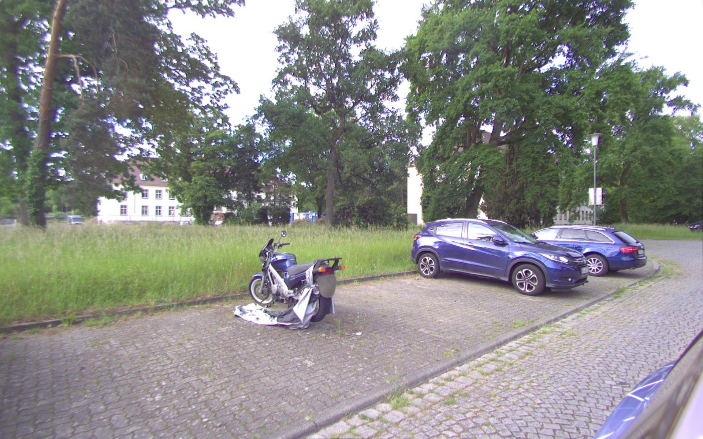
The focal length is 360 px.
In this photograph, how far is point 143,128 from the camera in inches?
995

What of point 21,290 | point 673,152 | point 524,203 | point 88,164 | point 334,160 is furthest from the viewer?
point 673,152

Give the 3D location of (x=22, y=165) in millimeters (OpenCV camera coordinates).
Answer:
(-19959, -2960, 22366)

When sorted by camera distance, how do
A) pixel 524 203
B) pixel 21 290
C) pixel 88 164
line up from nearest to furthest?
pixel 21 290, pixel 88 164, pixel 524 203

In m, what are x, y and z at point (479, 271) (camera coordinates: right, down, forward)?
(3.19, 1.30, 8.75)

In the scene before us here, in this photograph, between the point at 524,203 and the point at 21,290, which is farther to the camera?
the point at 524,203

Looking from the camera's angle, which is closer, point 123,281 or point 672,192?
point 123,281

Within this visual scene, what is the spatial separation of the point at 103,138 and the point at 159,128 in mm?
12041

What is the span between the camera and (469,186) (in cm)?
2729

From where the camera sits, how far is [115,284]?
6.17 meters

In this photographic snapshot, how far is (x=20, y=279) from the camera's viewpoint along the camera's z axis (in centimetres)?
545

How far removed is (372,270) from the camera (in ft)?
31.4

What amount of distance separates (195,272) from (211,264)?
0.39 meters

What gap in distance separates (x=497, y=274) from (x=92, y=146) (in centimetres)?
1876

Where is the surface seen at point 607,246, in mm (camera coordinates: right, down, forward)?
(7660, 883, 10685)

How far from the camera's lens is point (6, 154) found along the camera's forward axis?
2121cm

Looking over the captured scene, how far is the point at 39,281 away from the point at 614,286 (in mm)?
11822

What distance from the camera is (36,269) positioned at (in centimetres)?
589

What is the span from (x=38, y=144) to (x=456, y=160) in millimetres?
28220

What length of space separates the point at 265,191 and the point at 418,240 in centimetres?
4134

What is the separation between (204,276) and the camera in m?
6.95

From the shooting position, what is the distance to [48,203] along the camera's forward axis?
24.1 m
